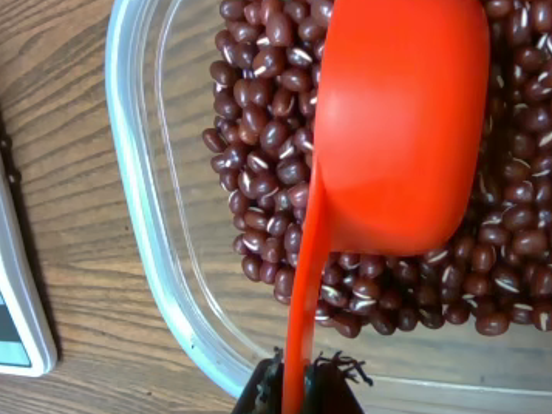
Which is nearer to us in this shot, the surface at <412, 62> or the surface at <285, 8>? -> the surface at <412, 62>
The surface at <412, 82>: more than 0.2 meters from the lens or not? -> no
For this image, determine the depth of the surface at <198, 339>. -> approximately 0.124 meters
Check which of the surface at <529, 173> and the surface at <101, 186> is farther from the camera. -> the surface at <101, 186>
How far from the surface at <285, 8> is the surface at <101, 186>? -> approximately 0.168 meters
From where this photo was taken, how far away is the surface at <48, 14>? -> approximately 0.251 meters
